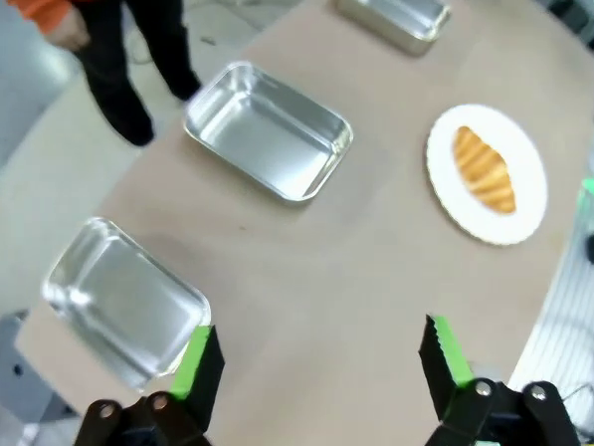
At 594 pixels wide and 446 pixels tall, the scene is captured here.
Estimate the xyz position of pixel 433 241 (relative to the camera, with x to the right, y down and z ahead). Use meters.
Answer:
(0.181, 0.024, 0.457)

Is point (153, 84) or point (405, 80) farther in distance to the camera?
point (153, 84)

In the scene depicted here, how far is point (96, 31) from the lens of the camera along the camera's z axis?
679mm

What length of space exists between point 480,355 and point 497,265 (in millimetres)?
131

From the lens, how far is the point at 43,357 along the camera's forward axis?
1.186 feet

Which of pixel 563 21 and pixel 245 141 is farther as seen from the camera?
pixel 563 21

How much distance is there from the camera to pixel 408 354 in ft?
1.37

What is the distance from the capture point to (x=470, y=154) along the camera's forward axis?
46.9cm

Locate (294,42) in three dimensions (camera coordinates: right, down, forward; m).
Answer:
(-0.004, -0.278, 0.510)

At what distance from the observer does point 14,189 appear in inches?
51.13

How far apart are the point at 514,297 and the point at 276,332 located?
0.34 metres

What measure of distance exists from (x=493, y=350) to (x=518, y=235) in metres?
0.17

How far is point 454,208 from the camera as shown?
1.503 ft

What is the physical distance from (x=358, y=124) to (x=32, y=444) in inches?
67.61

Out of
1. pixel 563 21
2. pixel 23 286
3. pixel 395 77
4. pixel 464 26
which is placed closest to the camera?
pixel 395 77

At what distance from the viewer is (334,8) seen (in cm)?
53.9

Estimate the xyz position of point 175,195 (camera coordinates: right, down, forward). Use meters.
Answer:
(-0.151, -0.035, 0.433)

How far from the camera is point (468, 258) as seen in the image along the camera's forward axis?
1.497ft

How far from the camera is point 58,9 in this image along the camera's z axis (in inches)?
19.63

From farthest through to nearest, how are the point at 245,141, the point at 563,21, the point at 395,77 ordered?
the point at 563,21
the point at 395,77
the point at 245,141

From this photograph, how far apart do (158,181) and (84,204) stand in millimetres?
1138

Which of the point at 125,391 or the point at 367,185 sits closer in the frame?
the point at 125,391

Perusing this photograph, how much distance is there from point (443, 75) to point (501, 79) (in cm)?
13.3
